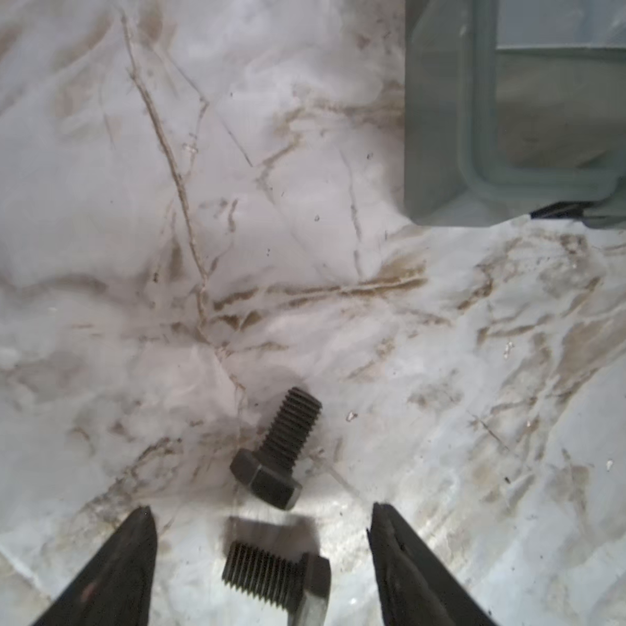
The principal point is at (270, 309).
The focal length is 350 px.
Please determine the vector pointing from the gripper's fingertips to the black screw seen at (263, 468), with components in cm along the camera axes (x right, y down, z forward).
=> (-0.1, -1.0, 1.1)
